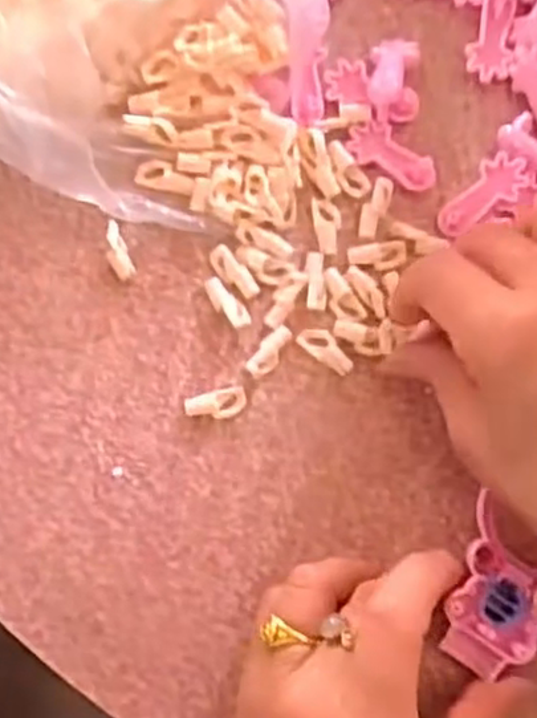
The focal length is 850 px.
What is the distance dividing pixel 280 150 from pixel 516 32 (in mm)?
116

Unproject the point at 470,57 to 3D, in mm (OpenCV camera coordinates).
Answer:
(85, -128, 377)

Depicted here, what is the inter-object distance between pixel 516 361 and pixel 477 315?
0.74 inches

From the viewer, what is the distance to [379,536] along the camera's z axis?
34.4 cm

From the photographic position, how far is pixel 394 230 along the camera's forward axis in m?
0.36

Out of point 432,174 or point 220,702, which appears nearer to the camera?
point 220,702

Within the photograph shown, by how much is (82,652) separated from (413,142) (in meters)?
0.25

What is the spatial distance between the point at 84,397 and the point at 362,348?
0.12 metres

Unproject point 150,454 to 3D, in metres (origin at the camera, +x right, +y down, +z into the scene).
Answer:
(-0.048, 0.039, 0.344)

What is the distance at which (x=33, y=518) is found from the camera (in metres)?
0.34

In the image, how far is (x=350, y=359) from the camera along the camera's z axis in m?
0.35

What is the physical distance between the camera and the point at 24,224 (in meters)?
0.36

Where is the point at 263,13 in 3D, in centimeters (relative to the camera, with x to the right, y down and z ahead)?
(-0.3, -13.8, 35.2)

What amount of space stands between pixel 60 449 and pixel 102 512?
0.03 m

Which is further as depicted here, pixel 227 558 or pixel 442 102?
pixel 442 102

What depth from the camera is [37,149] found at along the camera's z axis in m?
0.32

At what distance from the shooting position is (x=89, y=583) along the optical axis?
13.10 inches

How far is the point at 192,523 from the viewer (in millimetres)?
341

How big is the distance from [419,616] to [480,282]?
107 millimetres

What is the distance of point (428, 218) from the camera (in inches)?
14.43
